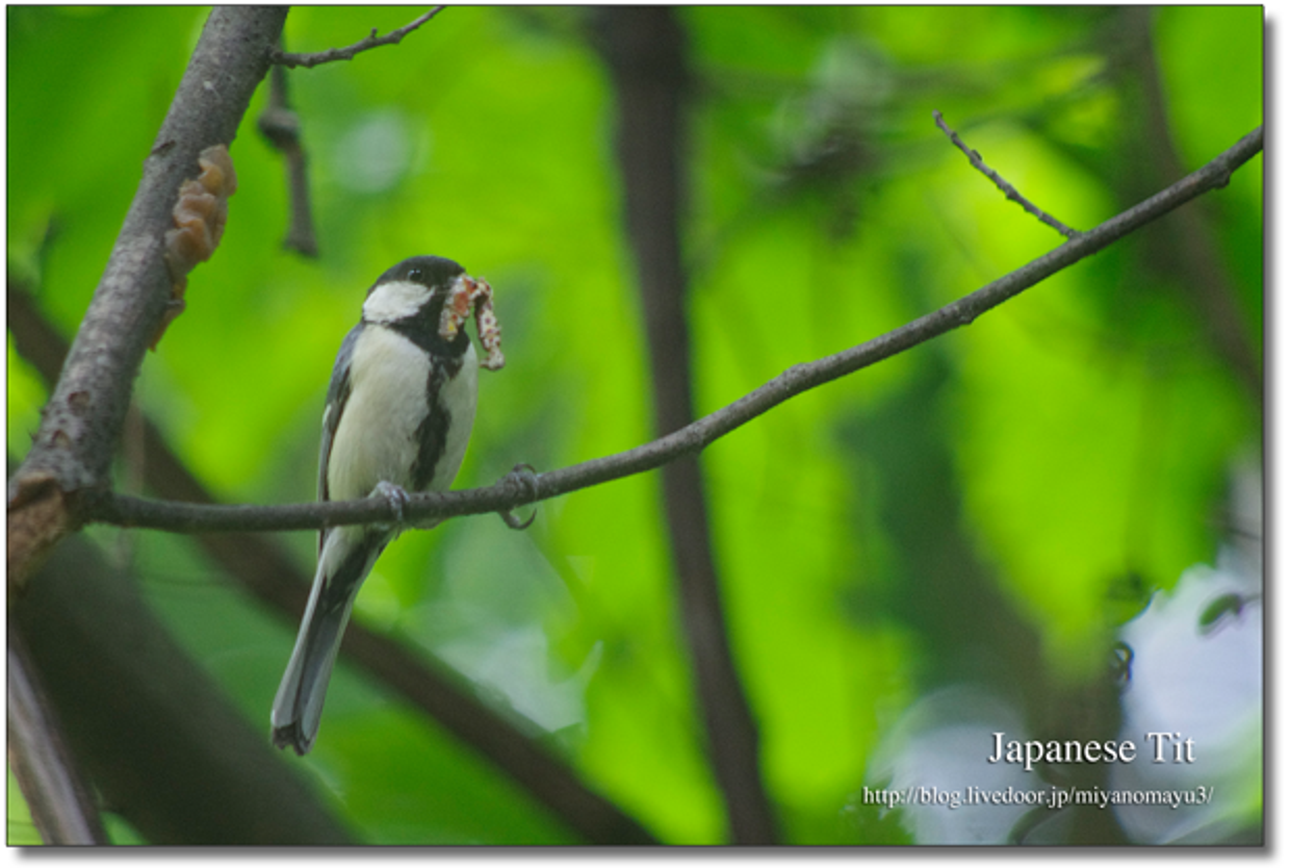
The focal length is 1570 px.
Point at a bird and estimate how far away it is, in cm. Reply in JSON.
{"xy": [383, 448], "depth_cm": 44.9}
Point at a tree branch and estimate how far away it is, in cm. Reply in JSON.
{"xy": [702, 427], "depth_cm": 35.7}
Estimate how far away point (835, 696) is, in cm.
55.5
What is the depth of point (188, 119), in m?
0.36
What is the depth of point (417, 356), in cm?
44.8
